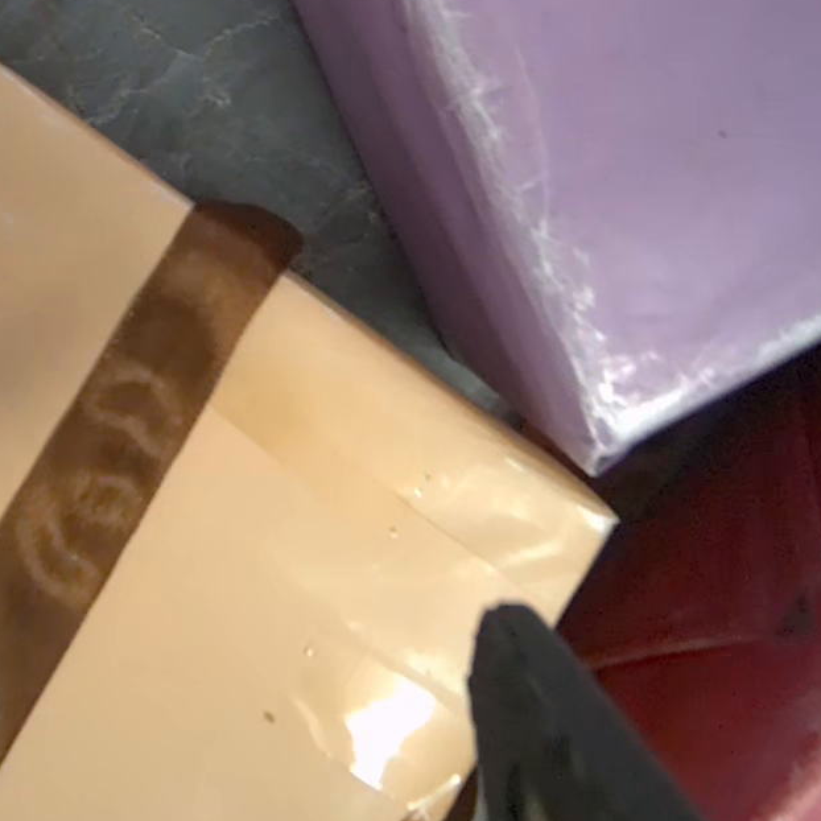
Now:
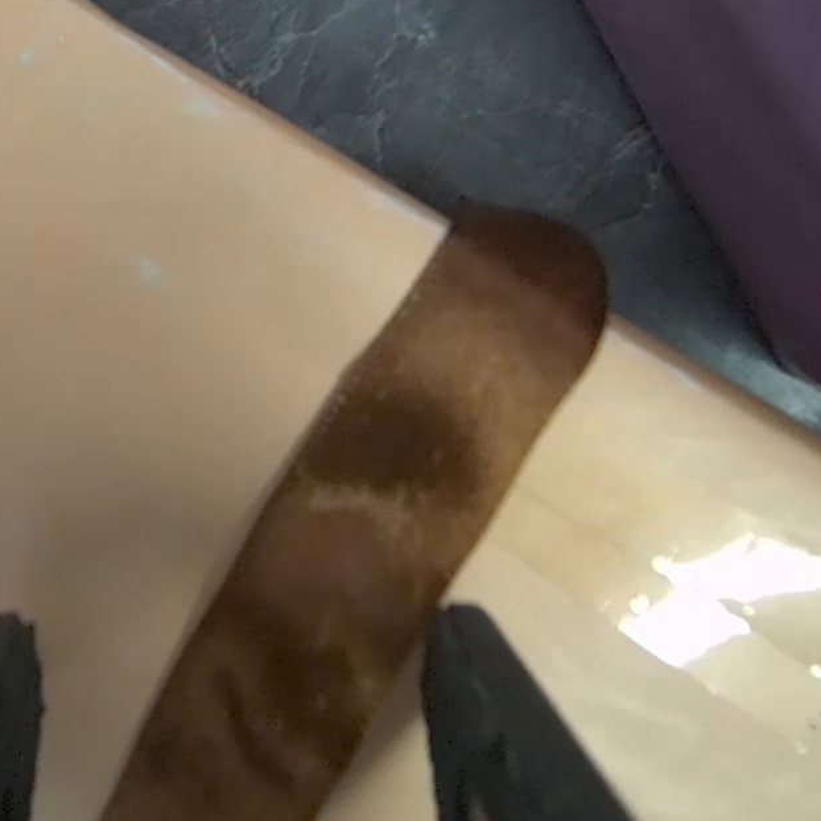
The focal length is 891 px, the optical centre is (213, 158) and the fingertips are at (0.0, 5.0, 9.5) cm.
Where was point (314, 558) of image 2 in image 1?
[102, 406]
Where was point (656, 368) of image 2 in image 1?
[313, 303]
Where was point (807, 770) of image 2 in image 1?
[388, 559]
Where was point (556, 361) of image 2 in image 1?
[254, 282]
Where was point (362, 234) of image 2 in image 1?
[144, 208]
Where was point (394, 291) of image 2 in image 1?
[161, 243]
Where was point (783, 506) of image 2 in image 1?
[382, 395]
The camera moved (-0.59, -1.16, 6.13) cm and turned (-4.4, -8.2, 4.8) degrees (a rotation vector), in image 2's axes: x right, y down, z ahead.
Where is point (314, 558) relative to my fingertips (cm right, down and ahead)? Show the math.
Same point in image 1: (102, 406)
Lens distortion: small
Without the rotation = (102, 406) rotated by (4.4, 8.2, -4.8) degrees = (249, 335)
Parallax in y = 335 - 558 = -223 px
Pixels from centre = 335 - 158 = 177 px
Depth = (focal length × move down - pixels from centre × move ahead) / parallax = (891 × (-1.16) - 177 × 6.13) / (-223) = (-1033.56 - 1085.01) / (-223) = -2118.57 / (-223) = 9.5 cm
Right of the camera ≈ 1.1 cm
Down from the camera ≈ 4.0 cm
From the fingertips = (right, down, depth) - fingertips = (1.1, 4.0, 9.5) - (0.0, 5.0, 9.5) = (1.1, -1.0, 0.0) cm
Would closing now pinch that exact spot? yes
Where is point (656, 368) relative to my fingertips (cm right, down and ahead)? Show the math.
Same point in image 1: (313, 303)
Lens distortion: small
Without the rotation = (313, 303) rotated by (4.4, 8.2, -4.8) degrees = (453, 222)
Parallax in x = 453 - 656 = -203 px
Pixels from centre = 453 - 213 = 240 px
Depth = (focal length × move right - pixels from centre × move ahead) / parallax = (891 × (-0.59) - 240 × 6.13) / (-203) = (-525.69 - 1471.2) / (-203) = -1996.89 / (-203) = 9.8 cm
Right of the camera = (x - centre x) × depth / focal length = (656 - 213) × 9.8 / 891 = 4.9 cm
Down from the camera = (y - centre y) × depth / focal length = (368 - 158) × 9.8 / 891 = 2.3 cm
From the fingertips = (right, down, depth) - fingertips = (4.9, 2.3, 9.8) - (0.0, 5.0, 9.5) = (4.9, -2.7, 0.3) cm
Would closing now pinch that exact spot? no
